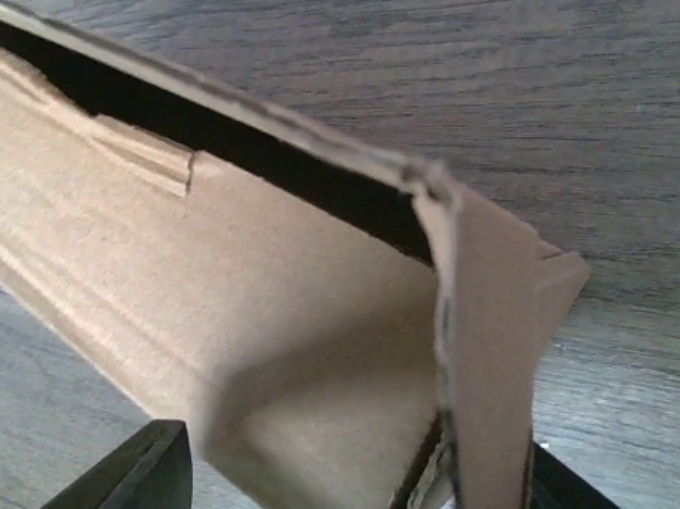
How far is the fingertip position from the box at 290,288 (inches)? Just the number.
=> 1.1
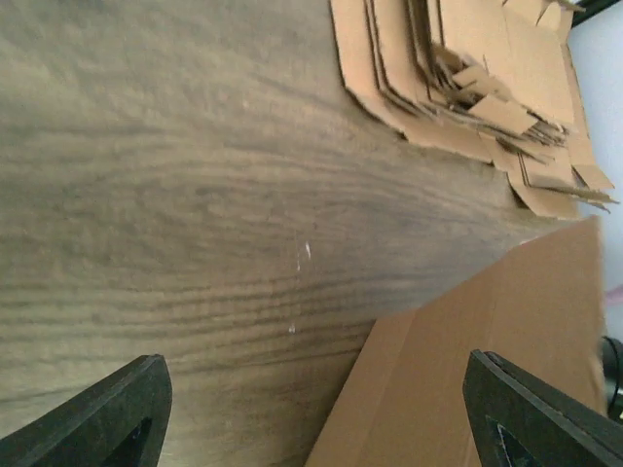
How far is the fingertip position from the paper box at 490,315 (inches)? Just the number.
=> 6.0
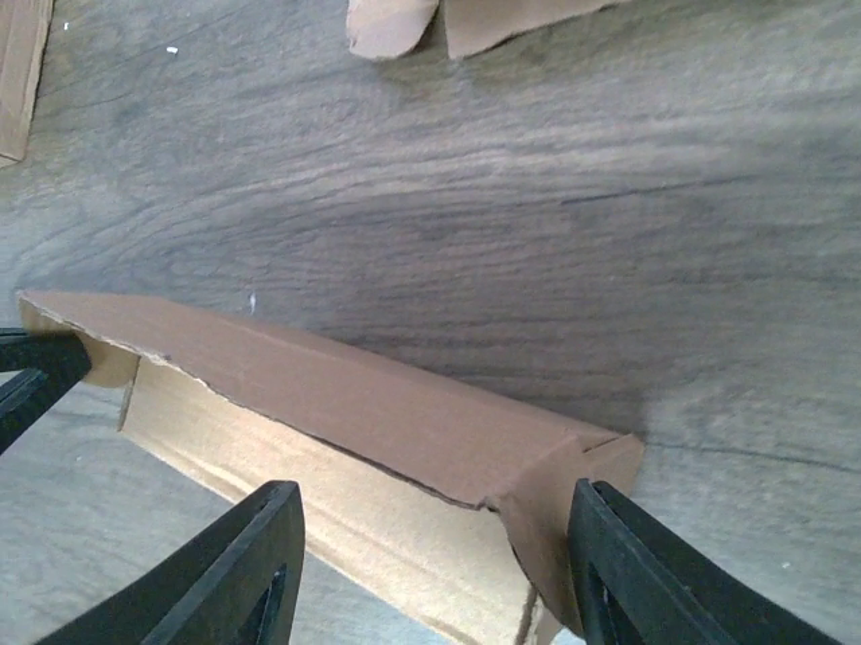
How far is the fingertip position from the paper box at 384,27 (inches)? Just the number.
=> 10.9
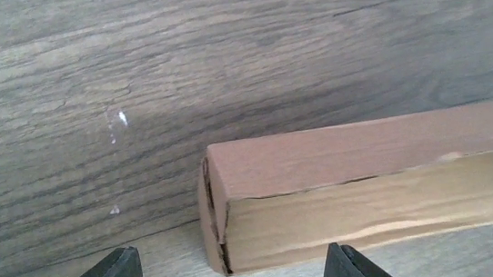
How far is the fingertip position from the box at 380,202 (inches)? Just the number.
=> 3.4
